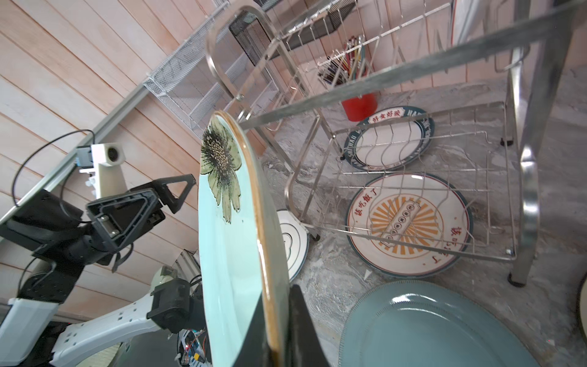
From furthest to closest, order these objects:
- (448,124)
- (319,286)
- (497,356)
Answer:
(448,124)
(319,286)
(497,356)

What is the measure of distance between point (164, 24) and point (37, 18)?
0.927ft

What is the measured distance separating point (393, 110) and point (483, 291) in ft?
1.33

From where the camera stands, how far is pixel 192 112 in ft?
1.96

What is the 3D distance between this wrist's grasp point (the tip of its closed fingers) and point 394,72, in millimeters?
143

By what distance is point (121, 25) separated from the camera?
58.4 cm

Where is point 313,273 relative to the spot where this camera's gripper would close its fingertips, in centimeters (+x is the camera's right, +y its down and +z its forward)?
(7.4, 13.5, 34.2)

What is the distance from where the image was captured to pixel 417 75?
12.6 centimetres

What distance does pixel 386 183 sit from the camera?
44.4 cm

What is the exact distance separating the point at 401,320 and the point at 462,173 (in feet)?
0.88

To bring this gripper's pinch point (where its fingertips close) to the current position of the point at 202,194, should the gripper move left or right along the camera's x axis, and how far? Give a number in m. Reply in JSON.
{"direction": "left", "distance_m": 0.081}

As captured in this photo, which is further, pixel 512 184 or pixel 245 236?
pixel 512 184

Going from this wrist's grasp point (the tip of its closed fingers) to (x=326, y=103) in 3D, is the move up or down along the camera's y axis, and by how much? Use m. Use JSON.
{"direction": "up", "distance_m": 0.111}

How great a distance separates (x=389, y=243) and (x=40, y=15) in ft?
3.02

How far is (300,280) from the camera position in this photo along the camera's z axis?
0.44 metres

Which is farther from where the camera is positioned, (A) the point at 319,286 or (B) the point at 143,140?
(B) the point at 143,140

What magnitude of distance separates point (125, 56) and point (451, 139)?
863mm

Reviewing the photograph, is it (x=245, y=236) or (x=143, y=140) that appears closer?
(x=245, y=236)

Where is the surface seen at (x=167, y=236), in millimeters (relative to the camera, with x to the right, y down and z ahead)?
(-404, 191, 747)

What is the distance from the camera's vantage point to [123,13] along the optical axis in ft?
1.91

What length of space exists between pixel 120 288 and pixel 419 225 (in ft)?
2.89

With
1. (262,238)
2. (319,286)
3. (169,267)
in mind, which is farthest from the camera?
(169,267)

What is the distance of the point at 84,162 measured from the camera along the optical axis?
11.59 inches

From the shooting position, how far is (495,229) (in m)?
0.31

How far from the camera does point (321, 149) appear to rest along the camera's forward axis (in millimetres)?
651

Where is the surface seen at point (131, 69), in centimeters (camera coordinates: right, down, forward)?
(-43.9, -31.0, 61.2)

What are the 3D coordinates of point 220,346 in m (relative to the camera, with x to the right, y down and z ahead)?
(-0.053, 0.140, 0.184)
